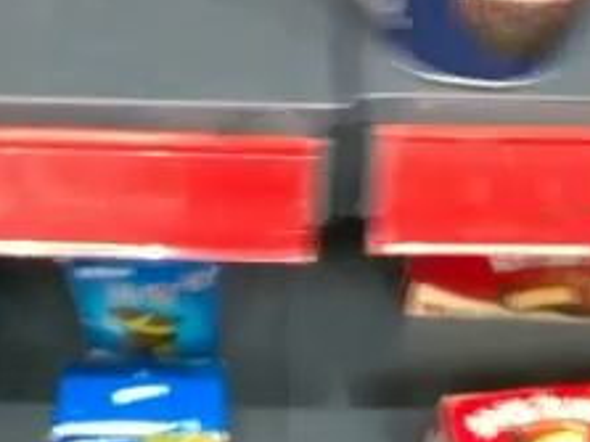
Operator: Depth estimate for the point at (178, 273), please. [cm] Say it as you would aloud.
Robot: sixty-five centimetres
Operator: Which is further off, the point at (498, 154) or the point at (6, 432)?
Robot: the point at (6, 432)
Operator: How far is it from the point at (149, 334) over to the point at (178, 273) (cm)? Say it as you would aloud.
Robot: nine centimetres
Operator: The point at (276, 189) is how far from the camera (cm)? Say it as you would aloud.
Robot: twenty-eight centimetres
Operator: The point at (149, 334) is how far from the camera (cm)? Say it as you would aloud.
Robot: seventy-one centimetres
